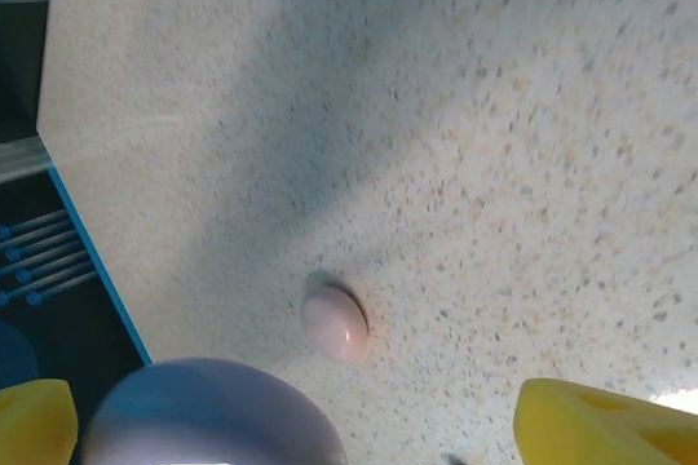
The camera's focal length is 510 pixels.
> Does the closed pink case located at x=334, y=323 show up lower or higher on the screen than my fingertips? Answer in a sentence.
In the photo, the closed pink case located at x=334, y=323 appears higher than the fingertips.
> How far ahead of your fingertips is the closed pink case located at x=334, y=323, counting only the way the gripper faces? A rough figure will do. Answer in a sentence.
In the pointing direction, the distance still to close between the jaws and the closed pink case located at x=334, y=323 is 18 centimeters.
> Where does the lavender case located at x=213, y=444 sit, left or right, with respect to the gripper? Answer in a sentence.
In this image, the lavender case located at x=213, y=444 sits on the gripper's left.
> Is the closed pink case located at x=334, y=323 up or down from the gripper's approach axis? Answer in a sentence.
For pointing at the closed pink case located at x=334, y=323, the required vertical shift in the gripper frame is down.
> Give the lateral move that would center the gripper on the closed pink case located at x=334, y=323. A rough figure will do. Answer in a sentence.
The lateral offset of the closed pink case located at x=334, y=323 from the gripper fingertips is 3 centimeters to the right.
